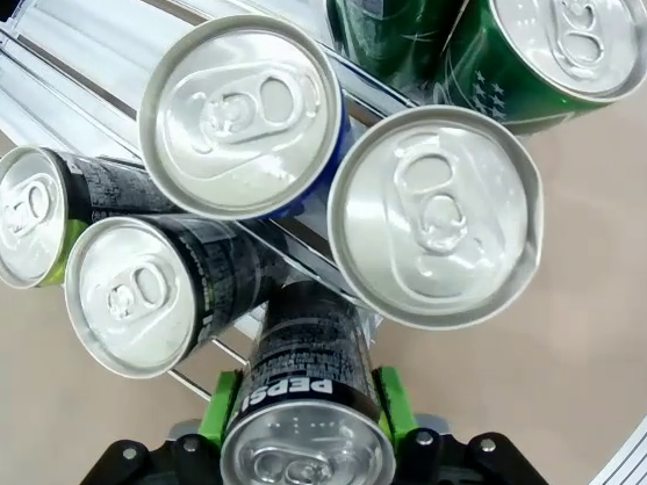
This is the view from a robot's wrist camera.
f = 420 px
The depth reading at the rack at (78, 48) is 0.240 m.
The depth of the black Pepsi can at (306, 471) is 0.102 m.
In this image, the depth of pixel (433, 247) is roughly 0.093 m.
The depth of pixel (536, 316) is 0.230 m.
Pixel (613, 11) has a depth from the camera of 0.084 m.
